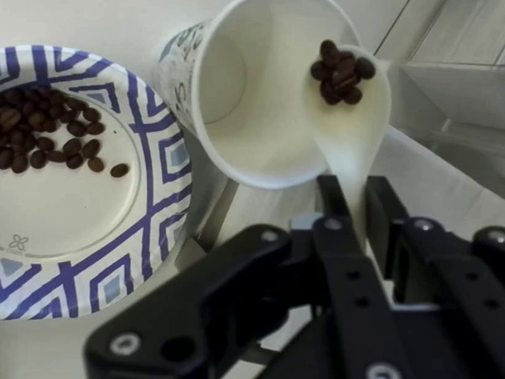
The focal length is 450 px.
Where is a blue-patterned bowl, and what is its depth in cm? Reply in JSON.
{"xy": [46, 214], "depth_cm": 26.4}
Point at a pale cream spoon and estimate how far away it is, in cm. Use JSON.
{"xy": [345, 150], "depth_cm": 18.8}
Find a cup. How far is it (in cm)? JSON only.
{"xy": [226, 79], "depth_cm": 29.4}
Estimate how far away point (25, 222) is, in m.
0.260
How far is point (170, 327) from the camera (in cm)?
8.7
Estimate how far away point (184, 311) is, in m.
0.092
